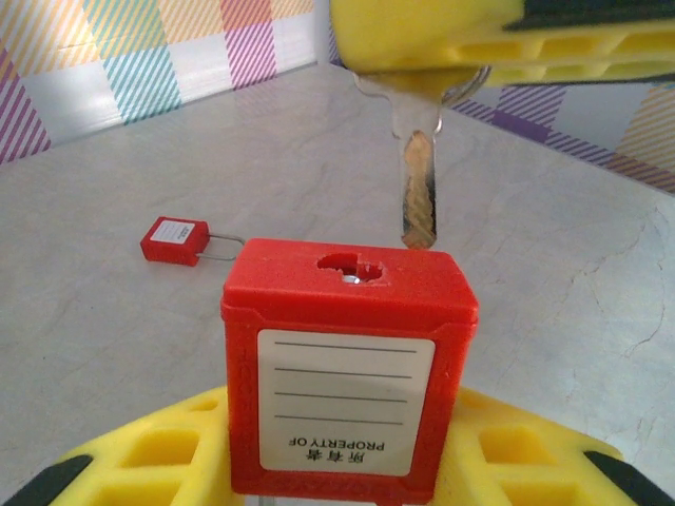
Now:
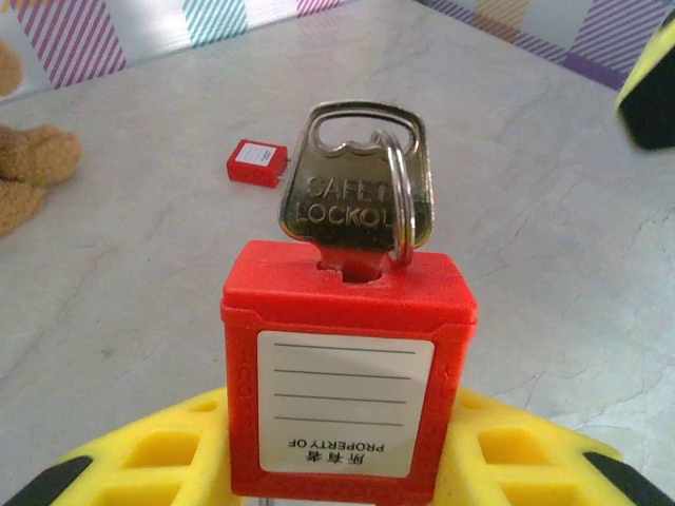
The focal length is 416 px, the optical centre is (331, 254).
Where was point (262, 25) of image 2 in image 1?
[196, 100]
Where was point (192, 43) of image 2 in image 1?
[122, 121]
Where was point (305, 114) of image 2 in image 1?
[232, 185]
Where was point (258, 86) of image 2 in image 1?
[187, 160]
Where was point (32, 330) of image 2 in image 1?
out of view
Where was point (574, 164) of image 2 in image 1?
[504, 219]
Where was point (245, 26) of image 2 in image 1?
[178, 102]
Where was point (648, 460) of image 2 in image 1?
out of view
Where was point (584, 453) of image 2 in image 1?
on the gripper
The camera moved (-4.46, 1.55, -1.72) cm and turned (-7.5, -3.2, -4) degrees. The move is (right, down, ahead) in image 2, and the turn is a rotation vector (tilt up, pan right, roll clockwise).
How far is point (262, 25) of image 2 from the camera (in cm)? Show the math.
Match in image 1: (196, 100)
Lens distortion: small
With the camera's turn undone = (196, 100) rotated by (7.5, 3.2, 4) degrees = (227, 29)
Parallax in x = 227 - 262 = -35 px
Pixels from centre = 227 - 331 = -104 px
Depth = (focal length * move right - pixels from centre * move ahead) / parallax = (416 * (-4.46) - (-104) * (-1.72)) / (-35) = (-1855.36 - 178.88) / (-35) = -2034.24 / (-35) = 58.1 cm
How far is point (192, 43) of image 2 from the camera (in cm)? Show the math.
Match in image 1: (122, 121)
Lens distortion: small
With the camera's turn undone = (122, 121) rotated by (7.5, 3.2, 4) degrees = (152, 48)
Parallax in x = 152 - 192 = -40 px
Pixels from centre = 152 - 331 = -179 px
Depth = (focal length * move right - pixels from centre * move ahead) / parallax = (416 * (-4.46) - (-179) * (-1.72)) / (-40) = (-1855.36 - 307.88) / (-40) = -2163.24 / (-40) = 54.1 cm
